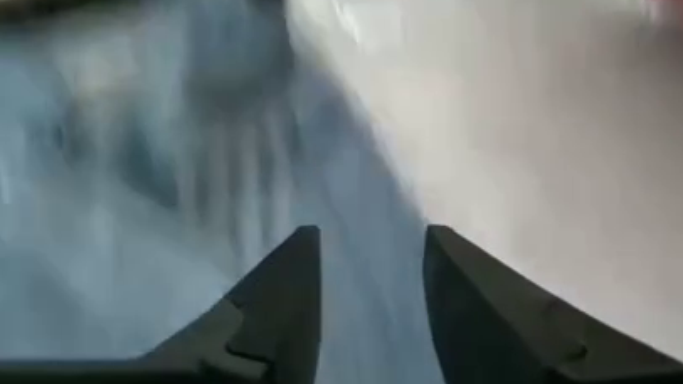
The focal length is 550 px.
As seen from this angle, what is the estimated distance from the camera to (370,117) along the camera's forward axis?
0.303m

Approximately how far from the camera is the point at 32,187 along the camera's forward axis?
0.259 meters

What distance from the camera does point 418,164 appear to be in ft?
0.900

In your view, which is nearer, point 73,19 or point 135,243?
point 135,243

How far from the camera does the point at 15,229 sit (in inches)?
9.57

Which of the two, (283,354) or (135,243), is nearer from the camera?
(283,354)

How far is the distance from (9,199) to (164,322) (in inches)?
4.45

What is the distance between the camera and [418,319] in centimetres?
20.3

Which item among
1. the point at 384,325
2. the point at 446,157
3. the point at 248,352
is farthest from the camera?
the point at 446,157

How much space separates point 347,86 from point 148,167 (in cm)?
12.6

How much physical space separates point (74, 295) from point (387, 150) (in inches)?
6.25

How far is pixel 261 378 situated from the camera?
53 mm

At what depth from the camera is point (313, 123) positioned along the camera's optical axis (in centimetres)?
28.2

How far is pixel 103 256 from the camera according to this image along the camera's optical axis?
23.0 centimetres

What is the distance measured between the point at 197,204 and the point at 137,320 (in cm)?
6.0

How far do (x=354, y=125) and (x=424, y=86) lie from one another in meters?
0.063

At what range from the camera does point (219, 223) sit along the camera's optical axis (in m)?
0.241

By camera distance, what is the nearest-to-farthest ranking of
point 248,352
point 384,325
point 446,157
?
point 248,352 → point 384,325 → point 446,157

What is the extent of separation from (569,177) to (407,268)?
0.093 meters

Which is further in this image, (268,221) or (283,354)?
(268,221)

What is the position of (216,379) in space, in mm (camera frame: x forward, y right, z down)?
(36, -8, 12)

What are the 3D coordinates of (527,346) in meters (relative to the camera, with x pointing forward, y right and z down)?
(0.064, 0.021, 0.017)

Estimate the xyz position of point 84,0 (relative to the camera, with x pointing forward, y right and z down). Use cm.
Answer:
(38.3, -18.8, -14.0)
